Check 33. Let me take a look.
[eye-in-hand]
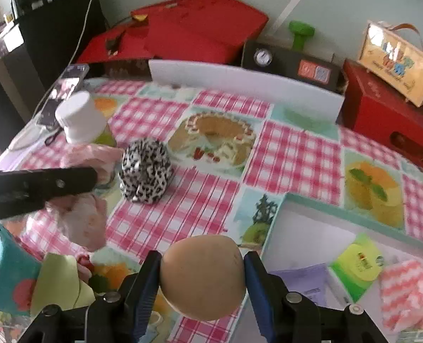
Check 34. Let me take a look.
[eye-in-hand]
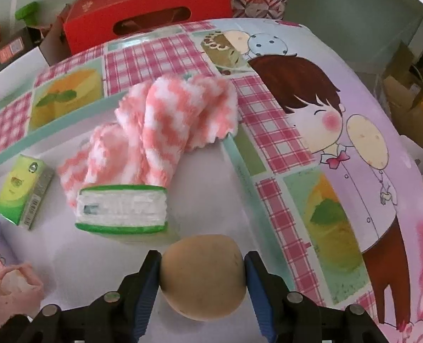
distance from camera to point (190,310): 9 centimeters
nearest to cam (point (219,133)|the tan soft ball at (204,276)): the tan soft ball at (204,276)
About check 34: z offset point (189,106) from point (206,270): 4 centimeters
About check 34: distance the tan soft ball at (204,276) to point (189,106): 10 centimeters
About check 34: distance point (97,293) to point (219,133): 15 centimeters
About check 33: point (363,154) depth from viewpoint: 28 centimeters
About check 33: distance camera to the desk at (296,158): 27 centimeters
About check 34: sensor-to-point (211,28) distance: 28 centimeters
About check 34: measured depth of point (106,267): 14 centimeters
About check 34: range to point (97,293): 13 centimeters
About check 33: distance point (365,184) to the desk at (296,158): 11 centimeters
